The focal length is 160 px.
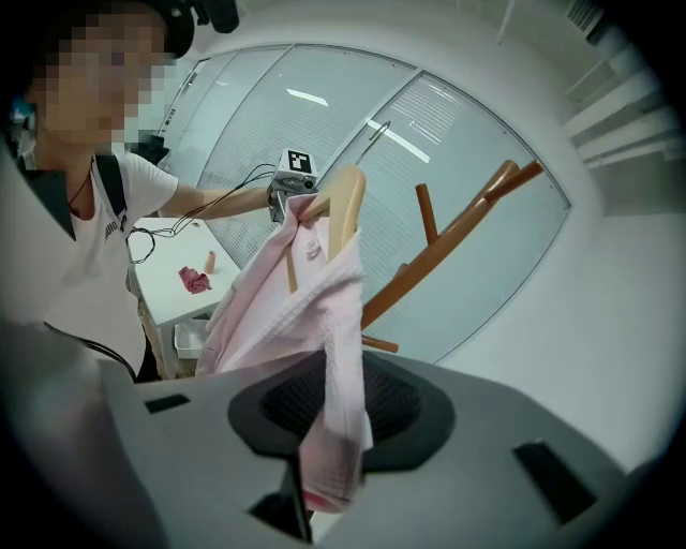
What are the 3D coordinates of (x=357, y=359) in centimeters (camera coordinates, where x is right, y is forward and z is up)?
(0.8, 9.3, -5.5)

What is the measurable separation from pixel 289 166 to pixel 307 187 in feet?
0.185

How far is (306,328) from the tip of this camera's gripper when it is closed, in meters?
0.023

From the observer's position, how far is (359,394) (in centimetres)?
8.6

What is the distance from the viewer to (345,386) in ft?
0.288

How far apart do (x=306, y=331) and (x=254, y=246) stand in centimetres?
75.9

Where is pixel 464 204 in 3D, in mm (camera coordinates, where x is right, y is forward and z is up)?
(483, 533, 267)

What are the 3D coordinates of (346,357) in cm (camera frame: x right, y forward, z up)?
(0.2, 9.3, -5.3)

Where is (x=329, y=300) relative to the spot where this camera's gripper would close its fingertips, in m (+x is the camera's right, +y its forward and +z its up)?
(-0.002, -0.007, 0.034)

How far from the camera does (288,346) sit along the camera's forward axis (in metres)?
0.108

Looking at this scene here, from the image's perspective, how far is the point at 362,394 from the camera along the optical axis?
0.087 m

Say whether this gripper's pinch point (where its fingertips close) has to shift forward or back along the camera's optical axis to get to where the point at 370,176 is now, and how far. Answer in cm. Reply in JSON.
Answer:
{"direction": "forward", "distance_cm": 48.6}

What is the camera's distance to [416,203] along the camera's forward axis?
1.883 feet

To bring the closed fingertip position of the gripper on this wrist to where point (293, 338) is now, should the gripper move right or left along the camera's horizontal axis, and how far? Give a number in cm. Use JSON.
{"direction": "left", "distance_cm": 2.9}

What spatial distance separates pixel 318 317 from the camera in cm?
10.2

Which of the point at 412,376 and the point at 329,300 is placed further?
the point at 329,300

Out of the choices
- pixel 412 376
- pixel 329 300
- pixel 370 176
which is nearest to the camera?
pixel 412 376

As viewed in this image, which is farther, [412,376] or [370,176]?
[370,176]

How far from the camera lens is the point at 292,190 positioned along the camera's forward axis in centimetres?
30.7

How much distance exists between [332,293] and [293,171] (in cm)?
31.0

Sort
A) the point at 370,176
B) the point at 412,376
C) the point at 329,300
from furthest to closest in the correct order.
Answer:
the point at 370,176, the point at 329,300, the point at 412,376

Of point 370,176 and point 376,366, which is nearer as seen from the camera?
point 376,366

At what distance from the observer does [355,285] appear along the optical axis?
10.0cm

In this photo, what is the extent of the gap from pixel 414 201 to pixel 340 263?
613 mm

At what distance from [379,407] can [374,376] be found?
0.019 metres

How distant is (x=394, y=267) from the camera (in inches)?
24.47
